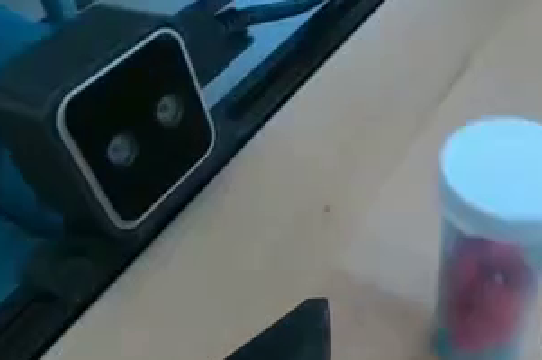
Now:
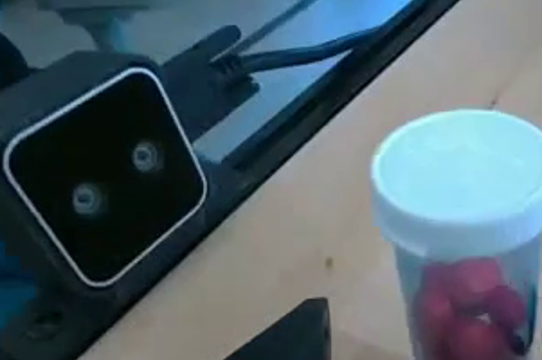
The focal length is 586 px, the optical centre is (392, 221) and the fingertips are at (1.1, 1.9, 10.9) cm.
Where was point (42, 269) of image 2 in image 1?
[75, 210]
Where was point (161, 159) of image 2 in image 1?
[179, 112]
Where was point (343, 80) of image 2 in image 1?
[321, 32]
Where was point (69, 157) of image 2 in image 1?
[107, 112]
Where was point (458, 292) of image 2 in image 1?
[486, 261]
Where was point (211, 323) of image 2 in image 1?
[226, 260]
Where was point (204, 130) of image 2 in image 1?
[207, 81]
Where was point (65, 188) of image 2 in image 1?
[103, 139]
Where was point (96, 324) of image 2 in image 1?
[119, 260]
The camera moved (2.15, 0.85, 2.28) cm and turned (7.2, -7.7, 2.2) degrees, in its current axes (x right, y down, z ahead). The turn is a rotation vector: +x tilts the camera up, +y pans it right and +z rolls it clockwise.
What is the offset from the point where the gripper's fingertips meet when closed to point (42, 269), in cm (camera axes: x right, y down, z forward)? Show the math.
Match in image 1: (75, 210)
Lens distortion: small
Without the rotation = (75, 210) rotated by (-7.2, 7.7, -2.2) degrees = (170, 293)
Parallax in x = 170 - 42 = 128 px
Pixels from centre = 170 - 392 = -222 px
Depth = (focal length × move right - pixels from centre × move ahead) / parallax = (586 × 2.15 - (-222) × 2.28) / 128 = (1259.9 - (-506.16)) / 128 = 1766.06 / 128 = 13.8 cm
Right of the camera = (x - centre x) × depth / focal length = (42 - 392) × 13.8 / 586 = -8.2 cm
Down from the camera = (y - centre y) × depth / focal length = (269 - 221) × 13.8 / 586 = 1.1 cm
From the fingertips = (right, down, depth) - fingertips = (-8.2, 1.1, 13.8) - (1.1, 1.9, 10.9) = (-9.3, -0.8, 2.9) cm
Between the fingers? no
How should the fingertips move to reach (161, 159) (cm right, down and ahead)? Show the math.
Match in image 1: (179, 112)
Lens distortion: small
Without the rotation = (179, 112) rotated by (-7.2, 7.7, -2.2) degrees = (264, 196)
Parallax in x = 264 - 161 = 103 px
Pixels from centre = 264 - 392 = -128 px
Depth = (focal length × move right - pixels from centre × move ahead) / parallax = (586 × 2.15 - (-128) × 2.28) / 103 = (1259.9 - (-291.84)) / 103 = 1551.74 / 103 = 15.1 cm
Right of the camera = (x - centre x) × depth / focal length = (161 - 392) × 15.1 / 586 = -6.0 cm
Down from the camera = (y - centre y) × depth / focal length = (159 - 221) × 15.1 / 586 = -1.6 cm
From the fingertips = (right, down, depth) - fingertips = (-6.0, -1.6, 15.1) - (1.1, 1.9, 10.9) = (-7.1, -3.5, 4.2) cm
Between the fingers? no
